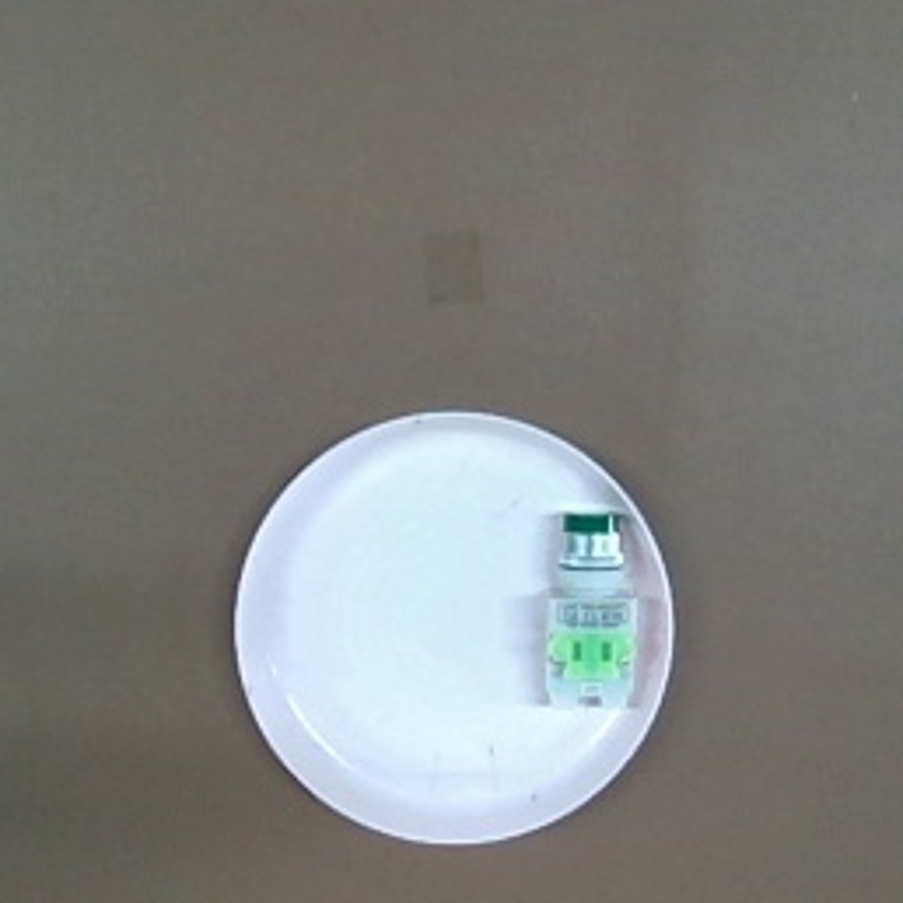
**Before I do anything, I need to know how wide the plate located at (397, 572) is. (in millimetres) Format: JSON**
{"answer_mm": 184}

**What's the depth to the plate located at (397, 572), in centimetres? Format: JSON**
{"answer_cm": 58.3}

